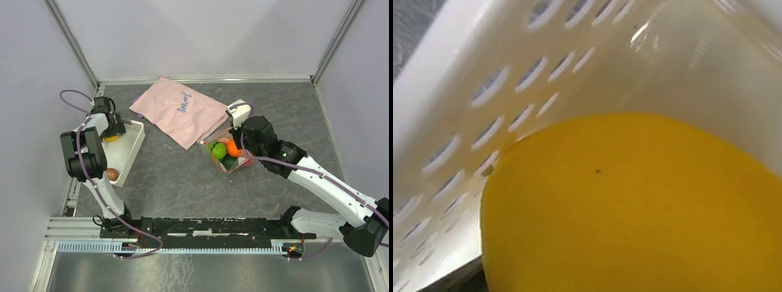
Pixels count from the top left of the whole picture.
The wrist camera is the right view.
What's the camera depth reading for the yellow fruit at (x=653, y=258)?
0.096 m

Measure the yellow fruit at (x=653, y=258) to the spot at (x=419, y=250), straight line.
0.080 m

farther from camera: the spot at (x=419, y=250) than the spot at (x=712, y=181)? True or false?
true

Say the depth of the spot at (x=658, y=152).
0.105 m

Please tell me the depth of the spot at (x=618, y=250) as seen from the camera.
0.098 m

The spot at (x=402, y=4) is it farther from camera than the spot at (x=629, y=222)? True or false?
true

Estimate the camera's range to the spot at (x=624, y=194).
0.101 m

